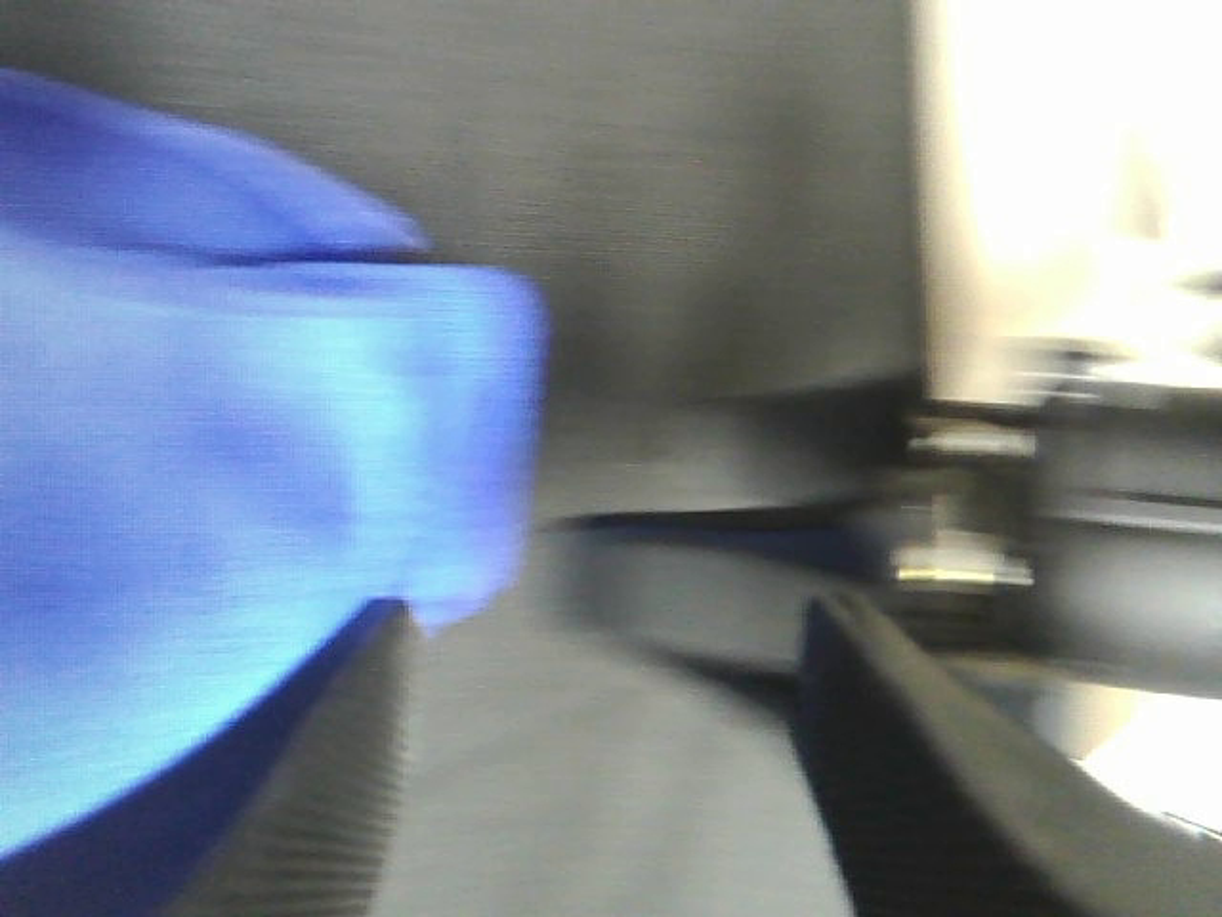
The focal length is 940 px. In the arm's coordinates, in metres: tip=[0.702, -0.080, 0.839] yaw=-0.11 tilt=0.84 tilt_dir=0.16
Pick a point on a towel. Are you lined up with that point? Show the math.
Towel: at (231, 516)
Spot straight below the gripper: (224, 512)
Gap right in the image ≈ 0.001 m
Gap up in the image ≈ -0.002 m
Image right, in the arm's axes = (cos(yaw), sin(yaw)) = (cos(-0.11), sin(-0.11)) = (0.994, -0.110)
Image up, in the arm's axes = (-sin(yaw), cos(yaw)) = (0.110, 0.994)
Move = gap right × image right + gap up × image up = 0.001 × (0.994, -0.110) + (-0.002) × (0.110, 0.994) = (0.001, -0.002) m
New position = tip + move = (0.702, -0.080) + (0.001, -0.002) = (0.703, -0.082) m
Length of the move = √(0.001² + (-0.002)²) = 0.002 m
Lined up (within 0.02 m)? 0.002 < 0.02, so yes
